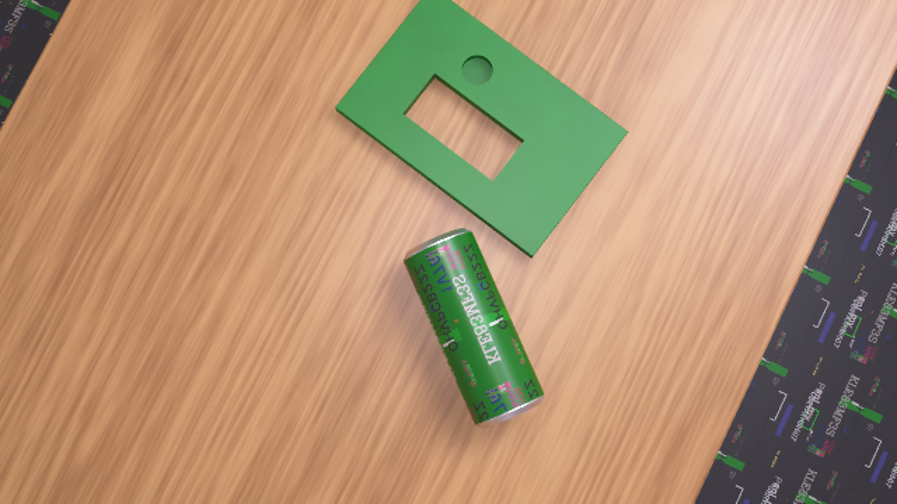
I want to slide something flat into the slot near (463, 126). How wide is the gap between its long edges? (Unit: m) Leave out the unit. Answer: 0.04
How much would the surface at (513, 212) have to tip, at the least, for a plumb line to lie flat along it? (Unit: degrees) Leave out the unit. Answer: 90
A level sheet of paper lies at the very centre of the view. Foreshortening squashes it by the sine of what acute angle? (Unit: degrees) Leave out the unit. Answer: 84
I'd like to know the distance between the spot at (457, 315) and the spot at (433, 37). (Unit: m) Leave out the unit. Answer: 0.21
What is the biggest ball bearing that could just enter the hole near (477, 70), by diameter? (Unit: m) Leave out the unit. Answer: 0.02
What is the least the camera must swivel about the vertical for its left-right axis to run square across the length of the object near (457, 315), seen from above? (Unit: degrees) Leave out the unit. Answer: 24
